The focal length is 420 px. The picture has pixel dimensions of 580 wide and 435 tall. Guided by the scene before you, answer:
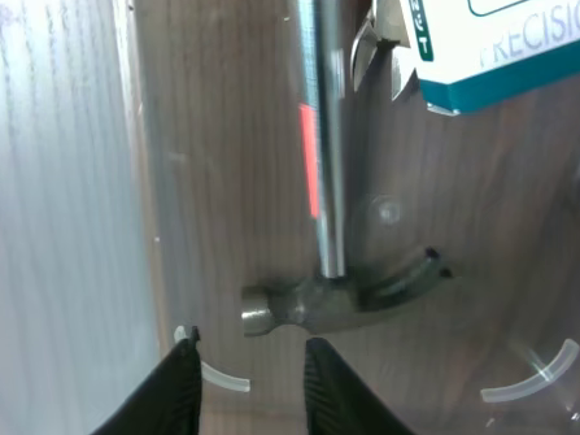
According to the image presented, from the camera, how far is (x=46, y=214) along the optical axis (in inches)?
5.63

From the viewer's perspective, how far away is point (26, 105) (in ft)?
0.423

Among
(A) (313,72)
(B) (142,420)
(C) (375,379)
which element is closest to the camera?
(B) (142,420)

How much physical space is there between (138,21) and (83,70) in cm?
2.3

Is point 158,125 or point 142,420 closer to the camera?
point 142,420

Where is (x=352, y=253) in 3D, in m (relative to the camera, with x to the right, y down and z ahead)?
(0.022, 0.013, 0.152)

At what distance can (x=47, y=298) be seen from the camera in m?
0.155

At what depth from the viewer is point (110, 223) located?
0.145 metres

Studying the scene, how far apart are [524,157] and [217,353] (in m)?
0.130

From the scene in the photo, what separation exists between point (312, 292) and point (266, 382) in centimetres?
4.6

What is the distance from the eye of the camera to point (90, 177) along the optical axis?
0.454 ft

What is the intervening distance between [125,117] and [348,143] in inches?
2.85

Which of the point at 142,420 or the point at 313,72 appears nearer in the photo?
the point at 142,420

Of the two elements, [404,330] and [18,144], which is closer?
[18,144]

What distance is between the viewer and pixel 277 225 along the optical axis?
0.483 feet

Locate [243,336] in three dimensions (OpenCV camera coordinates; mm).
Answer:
(-19, 47, 165)

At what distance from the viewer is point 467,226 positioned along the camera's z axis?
0.489 feet

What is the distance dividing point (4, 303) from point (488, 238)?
183 mm

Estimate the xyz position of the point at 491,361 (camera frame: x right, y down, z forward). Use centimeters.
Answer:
(7.8, 5.6, 17.1)

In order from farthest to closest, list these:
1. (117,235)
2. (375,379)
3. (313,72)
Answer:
(375,379) → (117,235) → (313,72)

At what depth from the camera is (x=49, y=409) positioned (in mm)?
176

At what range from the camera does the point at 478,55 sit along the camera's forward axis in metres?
0.088
